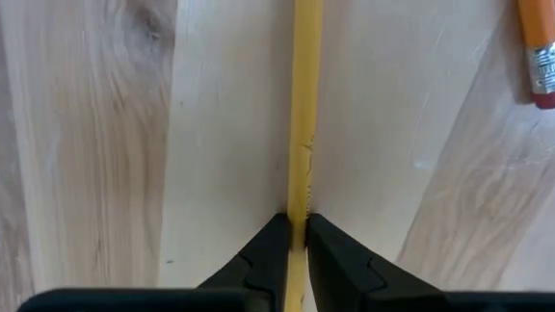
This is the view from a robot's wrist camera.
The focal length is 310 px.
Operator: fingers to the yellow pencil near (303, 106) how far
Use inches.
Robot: 1.9 in.
